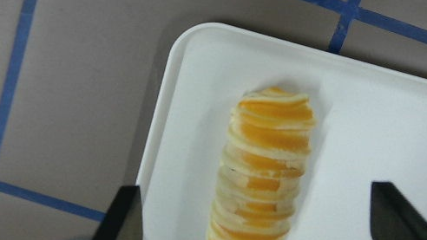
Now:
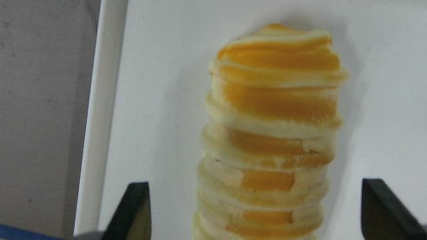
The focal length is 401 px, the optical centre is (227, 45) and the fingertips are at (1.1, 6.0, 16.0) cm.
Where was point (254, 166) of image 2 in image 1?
[256, 175]
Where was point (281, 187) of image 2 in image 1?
[271, 189]
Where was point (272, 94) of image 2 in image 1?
[270, 132]
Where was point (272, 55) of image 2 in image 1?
[273, 109]
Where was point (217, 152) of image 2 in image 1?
[233, 164]
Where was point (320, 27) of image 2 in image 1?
[302, 88]
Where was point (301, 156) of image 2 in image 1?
[285, 170]
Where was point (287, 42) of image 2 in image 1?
[282, 101]
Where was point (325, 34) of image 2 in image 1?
[305, 96]
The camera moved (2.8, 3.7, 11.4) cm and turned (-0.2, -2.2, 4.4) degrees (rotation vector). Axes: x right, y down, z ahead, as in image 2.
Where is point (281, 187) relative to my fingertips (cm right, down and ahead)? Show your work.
In image 1: (271, 189)
Lens distortion: small
Corrected for the turn = (271, 189) rotated by (0.2, 2.2, -4.4) degrees = (298, 184)
Disparity in x = 298 - 281 = 17 px
Pixels from centre = 298 - 227 = 71 px
Depth = (focal length · move right - pixels from centre · move ahead) / disparity = (401 · 2.8 - 71 · 11.4) / 17 = (1122.8 - 809.4) / 17 = 313.4 / 17 = 18.4 cm
Right of the camera = (x - centre x) · depth / focal length = (281 - 227) · 18.4 / 401 = 2.5 cm
Down from the camera = (y - centre y) · depth / focal length = (187 - 45) · 18.4 / 401 = 6.5 cm
Offset = (right, down, depth) - fingertips = (2.5, 6.5, 18.4) - (1.1, 6.0, 16.0) = (1.4, 0.5, 2.4) cm
Between the fingers? no
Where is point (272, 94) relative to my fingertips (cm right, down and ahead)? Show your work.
In image 1: (270, 132)
Lens distortion: small
Corrected for the turn = (270, 132) rotated by (0.2, 2.2, -4.4) degrees = (292, 127)
Disparity in y = 127 - 94 = 33 px
Pixels from centre = 127 - 45 = 82 px
Depth = (focal length · move down - pixels from centre · move ahead) / disparity = (401 · 3.7 - 82 · 11.4) / 33 = (1483.7 - 934.8) / 33 = 548.9 / 33 = 16.6 cm
Right of the camera = (x - centre x) · depth / focal length = (272 - 227) · 16.6 / 401 = 1.9 cm
Down from the camera = (y - centre y) · depth / focal length = (94 - 45) · 16.6 / 401 = 2.0 cm
Offset = (right, down, depth) - fingertips = (1.9, 2.0, 16.6) - (1.1, 6.0, 16.0) = (0.8, -4.0, 0.6) cm
Between the fingers? no
